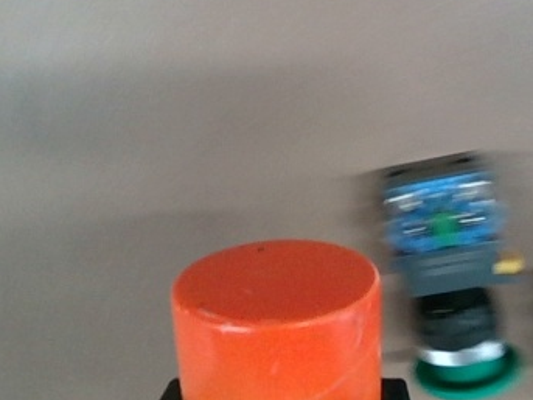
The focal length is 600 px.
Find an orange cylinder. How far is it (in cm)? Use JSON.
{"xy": [275, 316], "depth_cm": 11.5}
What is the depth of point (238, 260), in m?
0.139
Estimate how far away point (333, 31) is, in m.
0.202
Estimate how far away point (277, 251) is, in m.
0.144
